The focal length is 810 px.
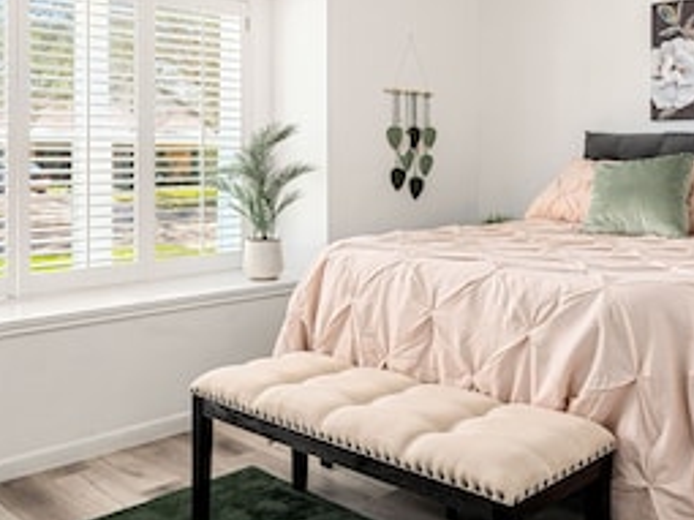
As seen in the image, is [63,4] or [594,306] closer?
[594,306]

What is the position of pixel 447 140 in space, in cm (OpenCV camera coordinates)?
(63, -75, 490)

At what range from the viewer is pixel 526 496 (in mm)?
1909

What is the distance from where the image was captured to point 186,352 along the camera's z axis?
3829 millimetres

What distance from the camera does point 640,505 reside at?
2.18 m

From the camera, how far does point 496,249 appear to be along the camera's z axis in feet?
10.3

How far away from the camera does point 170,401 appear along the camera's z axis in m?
3.80

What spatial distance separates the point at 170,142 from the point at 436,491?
8.80ft

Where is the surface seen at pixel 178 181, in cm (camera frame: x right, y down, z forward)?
(-85, -43, 428)

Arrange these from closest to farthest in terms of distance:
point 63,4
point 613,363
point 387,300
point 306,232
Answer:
point 613,363 < point 387,300 < point 63,4 < point 306,232

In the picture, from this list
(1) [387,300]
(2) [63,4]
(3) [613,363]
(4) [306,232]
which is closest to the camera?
(3) [613,363]

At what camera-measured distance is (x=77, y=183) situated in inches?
153

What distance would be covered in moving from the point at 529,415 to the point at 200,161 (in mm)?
2646

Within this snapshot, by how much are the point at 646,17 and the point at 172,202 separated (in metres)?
2.70

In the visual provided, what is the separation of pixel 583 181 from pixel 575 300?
1894 mm

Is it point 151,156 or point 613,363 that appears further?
point 151,156

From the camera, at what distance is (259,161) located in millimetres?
4253

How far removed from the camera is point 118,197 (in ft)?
13.3

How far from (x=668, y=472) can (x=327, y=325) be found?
136 cm

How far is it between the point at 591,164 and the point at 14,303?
9.27ft

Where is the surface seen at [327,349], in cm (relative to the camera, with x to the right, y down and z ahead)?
(-6, 32, 311)

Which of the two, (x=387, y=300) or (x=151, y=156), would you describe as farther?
(x=151, y=156)

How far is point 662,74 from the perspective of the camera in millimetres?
4112
